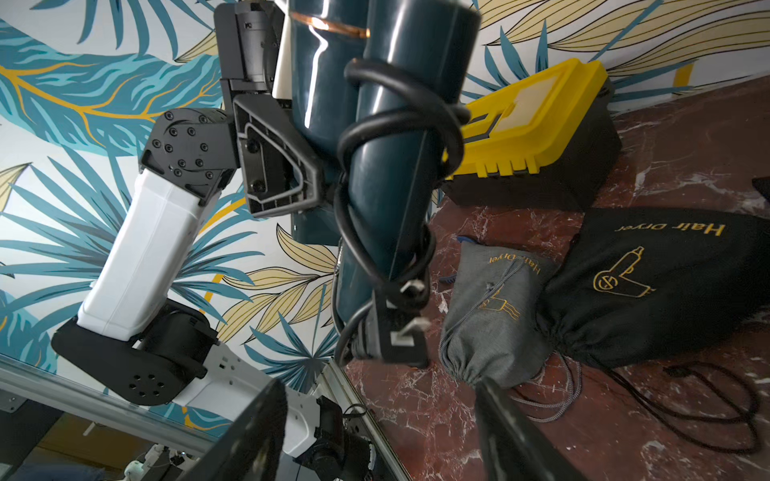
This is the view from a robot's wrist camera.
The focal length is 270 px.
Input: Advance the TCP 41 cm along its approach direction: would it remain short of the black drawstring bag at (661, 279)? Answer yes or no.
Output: No
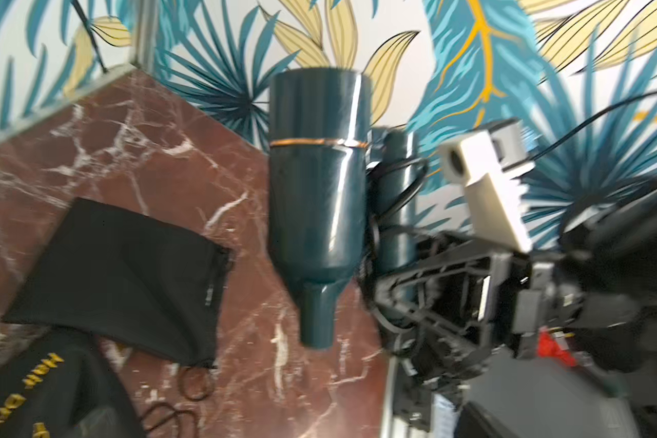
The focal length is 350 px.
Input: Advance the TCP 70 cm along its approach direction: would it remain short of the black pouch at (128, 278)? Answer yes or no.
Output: No
